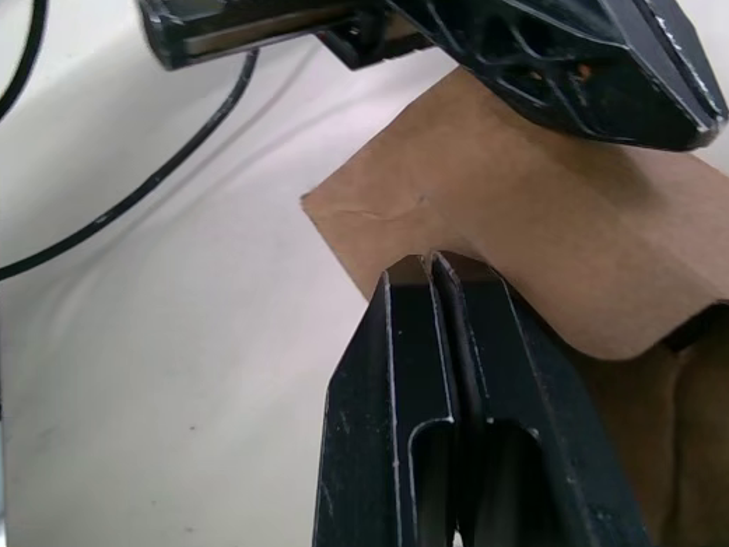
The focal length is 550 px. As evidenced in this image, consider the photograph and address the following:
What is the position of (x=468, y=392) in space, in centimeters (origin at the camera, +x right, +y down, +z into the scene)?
(1.2, 1.4, 6.5)

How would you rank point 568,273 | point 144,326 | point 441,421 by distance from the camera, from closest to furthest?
1. point 441,421
2. point 568,273
3. point 144,326

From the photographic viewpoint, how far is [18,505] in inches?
7.37

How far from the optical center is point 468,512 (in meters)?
0.06

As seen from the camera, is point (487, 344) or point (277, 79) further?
point (277, 79)

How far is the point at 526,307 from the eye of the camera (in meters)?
0.08

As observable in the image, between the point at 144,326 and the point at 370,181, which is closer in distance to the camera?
the point at 370,181

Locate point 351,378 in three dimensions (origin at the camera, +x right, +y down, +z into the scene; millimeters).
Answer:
(-1, 13, 67)

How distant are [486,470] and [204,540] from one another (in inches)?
4.69

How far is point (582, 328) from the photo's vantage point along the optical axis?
79 millimetres

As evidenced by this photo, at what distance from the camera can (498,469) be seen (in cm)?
6.1

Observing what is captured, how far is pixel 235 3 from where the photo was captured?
106mm

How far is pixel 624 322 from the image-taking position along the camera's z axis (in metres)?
0.08

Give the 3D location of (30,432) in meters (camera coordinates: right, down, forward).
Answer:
(-0.119, 0.057, 0.201)

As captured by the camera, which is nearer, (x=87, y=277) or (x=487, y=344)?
(x=487, y=344)

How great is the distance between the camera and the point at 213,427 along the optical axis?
0.17 meters

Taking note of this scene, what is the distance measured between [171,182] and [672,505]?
0.718 ft

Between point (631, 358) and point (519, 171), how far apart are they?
3.7 centimetres

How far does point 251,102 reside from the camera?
0.24m

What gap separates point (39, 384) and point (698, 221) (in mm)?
222

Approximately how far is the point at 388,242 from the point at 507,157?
0.094ft

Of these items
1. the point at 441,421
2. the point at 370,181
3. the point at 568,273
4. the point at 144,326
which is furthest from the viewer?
the point at 144,326

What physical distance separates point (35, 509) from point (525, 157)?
18.8cm
